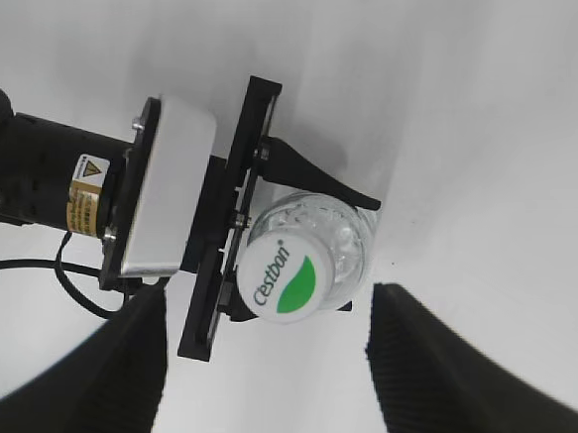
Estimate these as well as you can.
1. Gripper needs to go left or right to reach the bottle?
right
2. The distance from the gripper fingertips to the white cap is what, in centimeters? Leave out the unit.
3.7
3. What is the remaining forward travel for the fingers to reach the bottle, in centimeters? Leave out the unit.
3.6
